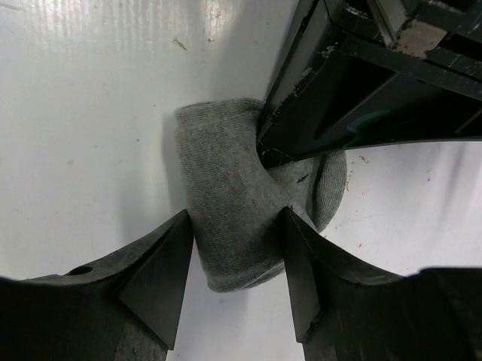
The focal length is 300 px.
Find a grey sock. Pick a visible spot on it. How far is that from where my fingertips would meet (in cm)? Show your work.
Where the fingertips would meet: at (236, 215), depth ≈ 14.9 cm
Grey sock: at (236, 198), depth ≈ 13.3 cm
Forward = object depth - fingertip depth = 13.3 - 14.9 = -1.6 cm
Right of the fingertips ≈ 0.1 cm
Down from the fingertips ≈ -1.0 cm
Straight-line distance = √(forward² + right² + down²) = √((-1.6)² + 0.1² + (-1.0)²) = 1.9 cm
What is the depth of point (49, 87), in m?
0.124
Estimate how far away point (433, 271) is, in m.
0.034
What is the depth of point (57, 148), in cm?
13.2
